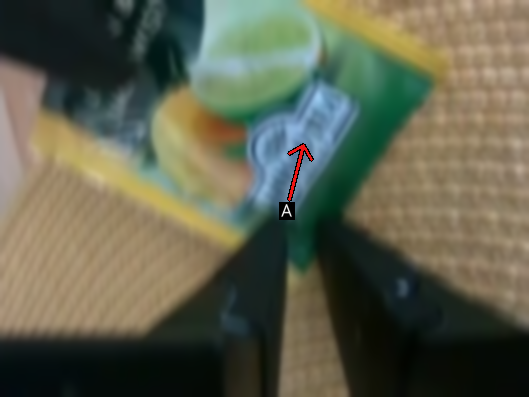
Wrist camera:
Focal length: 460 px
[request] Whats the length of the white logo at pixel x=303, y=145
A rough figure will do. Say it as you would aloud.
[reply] One inch.
